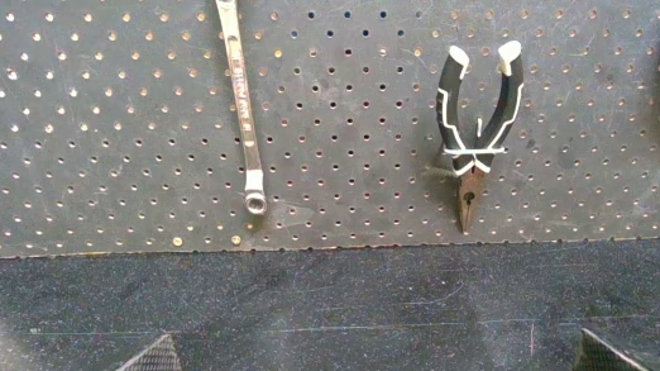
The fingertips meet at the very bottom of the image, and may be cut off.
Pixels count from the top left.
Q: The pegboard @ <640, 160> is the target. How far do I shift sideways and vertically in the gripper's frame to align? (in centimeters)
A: To center the pegboard @ <640, 160> on the tool axis, the gripper moves 22.0 centimeters to the right and 4.8 centimeters down.
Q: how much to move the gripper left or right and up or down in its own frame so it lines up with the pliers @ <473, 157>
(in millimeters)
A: To line the gripper up with the pliers @ <473, 157> in its own frame, it should move 67 millimeters to the right and 32 millimeters down.
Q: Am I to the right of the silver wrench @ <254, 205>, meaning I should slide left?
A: yes
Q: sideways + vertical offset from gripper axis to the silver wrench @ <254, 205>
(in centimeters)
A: You'd move 10.8 centimeters to the left and 8.0 centimeters down.
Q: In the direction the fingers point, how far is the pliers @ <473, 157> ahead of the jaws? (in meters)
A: Looks like 0.228 meters.
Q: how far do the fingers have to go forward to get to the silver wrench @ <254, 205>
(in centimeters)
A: Close to 23.1 centimeters.
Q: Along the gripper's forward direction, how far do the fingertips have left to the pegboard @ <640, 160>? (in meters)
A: Approximately 0.275 meters.
